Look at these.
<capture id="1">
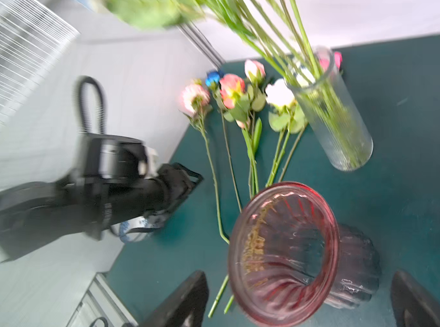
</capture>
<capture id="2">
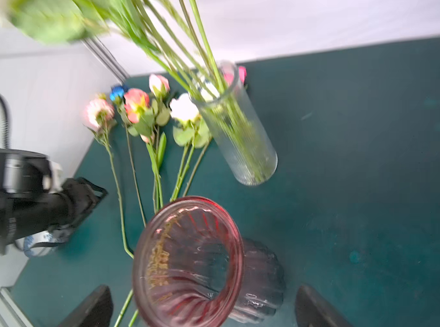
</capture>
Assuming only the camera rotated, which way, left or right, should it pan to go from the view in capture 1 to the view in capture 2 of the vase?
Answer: right
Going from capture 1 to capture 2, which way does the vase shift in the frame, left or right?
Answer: left
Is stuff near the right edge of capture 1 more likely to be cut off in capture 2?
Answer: no
